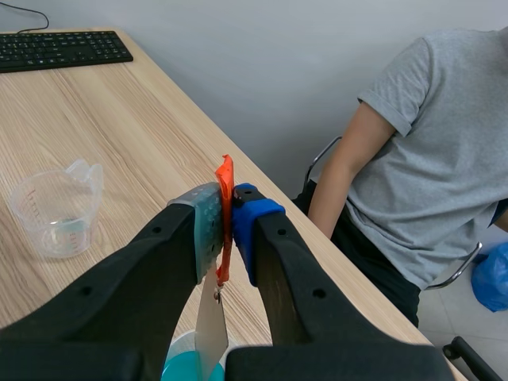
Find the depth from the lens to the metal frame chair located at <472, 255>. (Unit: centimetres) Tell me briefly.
It's 81.8 centimeters away.
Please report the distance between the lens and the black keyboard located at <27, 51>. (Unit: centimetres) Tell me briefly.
I'd estimate 62.6 centimeters.
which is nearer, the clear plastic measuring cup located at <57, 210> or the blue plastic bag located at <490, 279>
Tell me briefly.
The clear plastic measuring cup is in front.
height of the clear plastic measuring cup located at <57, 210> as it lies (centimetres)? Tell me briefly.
It stands 8.2 centimeters high.
